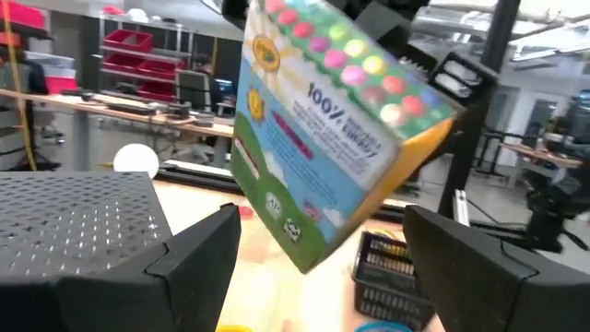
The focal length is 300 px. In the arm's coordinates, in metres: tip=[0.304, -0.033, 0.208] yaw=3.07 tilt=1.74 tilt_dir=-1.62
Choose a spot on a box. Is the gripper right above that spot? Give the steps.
Box: pixel (336, 124)
Where the gripper would land: (325, 221)
Error right in the picture ≈ -0.004 m
Error up in the picture ≈ -0.015 m, after correcting for the viewing angle (in raw pixels, the point is above the landing spot)
Picture right, in the arm's axes = (cos(yaw), sin(yaw)) = (cos(3.07), sin(3.07)) = (-0.997, 0.072)
Picture up, in the arm's axes = (-sin(yaw), cos(yaw)) = (-0.072, -0.997)
Move = error right · picture right + error up · picture up = -0.004 · (-0.997, 0.072) + (-0.015) · (-0.072, -0.997) = (0.005, 0.015) m
Goal = tip + move = (0.304, -0.033) + (0.005, 0.015) = (0.309, -0.018) m
Distance to move = √(0.005² + 0.015²) = 0.016 m
Lined up (within 0.02 m)? 0.016 < 0.02, so yes
